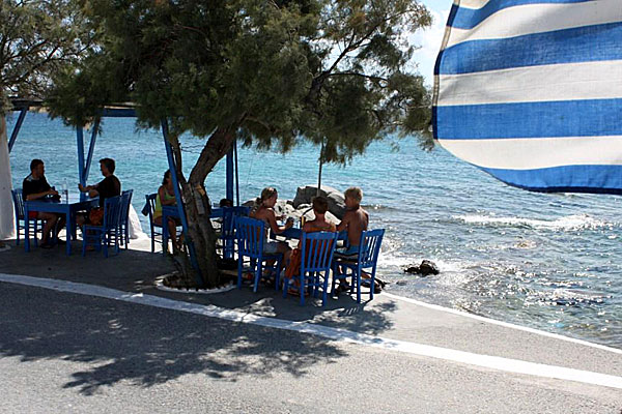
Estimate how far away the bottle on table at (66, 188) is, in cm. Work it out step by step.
Endpoints: (64, 177), (67, 203)
Physical size ≈ 40.3 cm
Size in the image = √((67 - 64)² + (203 - 177)²) = 26 px
Focal length ≈ 760 px
Distance = focal length × physical size / size in the image = 760 × 40.3 / 26 = 1178.0 cm
